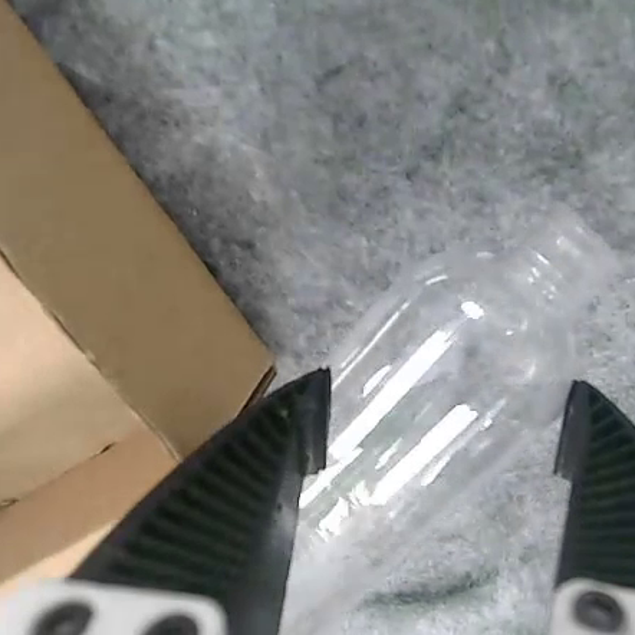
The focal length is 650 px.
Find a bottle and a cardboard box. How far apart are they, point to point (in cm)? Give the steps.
Bottle: at (459, 365), depth ~ 17.1 cm
Cardboard box: at (85, 336), depth ~ 12.0 cm
Offset across the image ~ 7.4 cm
Depth offset = 17.1 - 12.0 = 5.1 cm
Distance = sqrt(offset across the image**2 + depth offset**2) = sqrt(7.4**2 + 5.1**2) = 9.0 cm
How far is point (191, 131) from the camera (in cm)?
16.2
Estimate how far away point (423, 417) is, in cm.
17.5
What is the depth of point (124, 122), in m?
0.163
